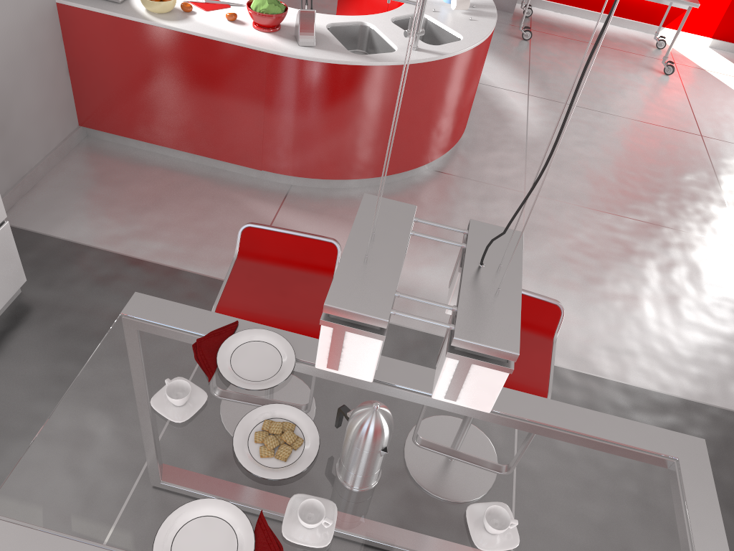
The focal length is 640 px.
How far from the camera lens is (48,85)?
3.60 metres

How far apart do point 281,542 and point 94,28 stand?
125 inches

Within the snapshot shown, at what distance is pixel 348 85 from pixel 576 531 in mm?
2691

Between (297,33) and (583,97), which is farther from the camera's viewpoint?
(583,97)

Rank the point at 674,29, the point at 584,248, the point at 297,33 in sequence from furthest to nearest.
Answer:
the point at 674,29, the point at 584,248, the point at 297,33

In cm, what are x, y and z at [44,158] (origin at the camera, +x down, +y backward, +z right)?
(-68, -372, -189)

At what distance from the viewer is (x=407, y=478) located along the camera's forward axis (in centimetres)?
158

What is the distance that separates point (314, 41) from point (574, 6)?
464cm

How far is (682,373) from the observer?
336cm

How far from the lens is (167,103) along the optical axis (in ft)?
12.4

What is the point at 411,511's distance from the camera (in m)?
1.52

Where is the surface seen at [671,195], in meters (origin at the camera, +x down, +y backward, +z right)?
(-0.58, -4.63, 2.22)

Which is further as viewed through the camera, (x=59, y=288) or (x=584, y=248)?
(x=584, y=248)

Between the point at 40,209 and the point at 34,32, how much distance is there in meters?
0.93

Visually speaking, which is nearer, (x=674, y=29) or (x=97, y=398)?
(x=97, y=398)

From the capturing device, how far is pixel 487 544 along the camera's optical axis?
1.47m

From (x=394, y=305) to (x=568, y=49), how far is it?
421cm

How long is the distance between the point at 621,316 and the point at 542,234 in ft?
2.44

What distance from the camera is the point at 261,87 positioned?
3571 millimetres

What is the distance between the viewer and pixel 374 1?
15.8 feet

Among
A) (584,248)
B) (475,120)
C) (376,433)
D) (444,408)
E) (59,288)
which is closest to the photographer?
(376,433)

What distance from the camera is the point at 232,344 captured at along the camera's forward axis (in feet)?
5.85

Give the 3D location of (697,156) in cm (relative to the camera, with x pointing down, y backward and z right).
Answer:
(-95, -511, 266)
